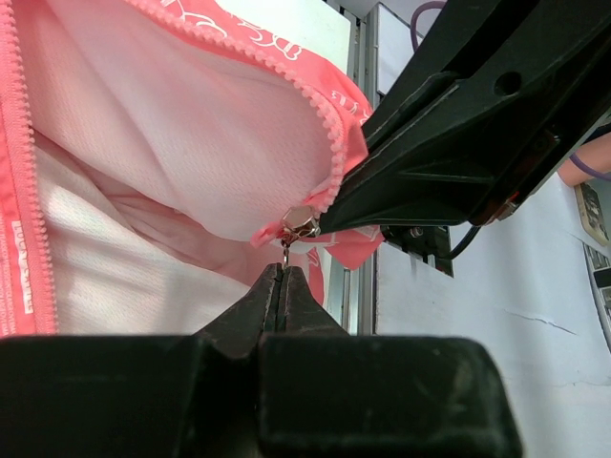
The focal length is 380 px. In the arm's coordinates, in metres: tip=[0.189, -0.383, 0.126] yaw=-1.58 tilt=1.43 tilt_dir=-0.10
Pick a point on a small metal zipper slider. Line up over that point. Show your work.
Small metal zipper slider: pixel (300, 221)
Where the gripper would land: (194, 333)
Offset right in the image: about -0.007 m, ignoring height (the point only appears right of the landing spot because of the viewpoint)
Offset up in the image: about 0.011 m
Image right, in the arm's axes = (cos(yaw), sin(yaw)) = (cos(-1.58), sin(-1.58)) = (-0.009, -1.000)
Image up, in the arm's axes = (-sin(yaw), cos(yaw)) = (1.000, -0.009)
Move = offset right * image right + offset up * image up = -0.007 * (-0.009, -1.000) + 0.011 * (1.000, -0.009) = (0.011, 0.007) m
Target = tip + move = (0.189, -0.383) + (0.011, 0.007) = (0.200, -0.376) m
Length of the move = sqrt(0.011^2 + 0.007^2) = 0.013 m
Lined up before the move (within 0.02 m)? 0.013 < 0.02, so yes
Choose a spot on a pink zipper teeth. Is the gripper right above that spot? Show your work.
Pink zipper teeth: pixel (24, 161)
Where the gripper would land: (194, 333)
Offset right in the image: about -0.102 m
Offset up in the image: about 0.042 m
Image right, in the arm's axes = (cos(yaw), sin(yaw)) = (cos(-1.58), sin(-1.58)) = (-0.009, -1.000)
Image up, in the arm's axes = (-sin(yaw), cos(yaw)) = (1.000, -0.009)
Move = offset right * image right + offset up * image up = -0.102 * (-0.009, -1.000) + 0.042 * (1.000, -0.009) = (0.043, 0.102) m
Target = tip + move = (0.189, -0.383) + (0.043, 0.102) = (0.232, -0.281) m
Length of the move = sqrt(0.043^2 + 0.102^2) = 0.111 m
Lined up (within 0.02 m)? 0.111 >= 0.02, so no
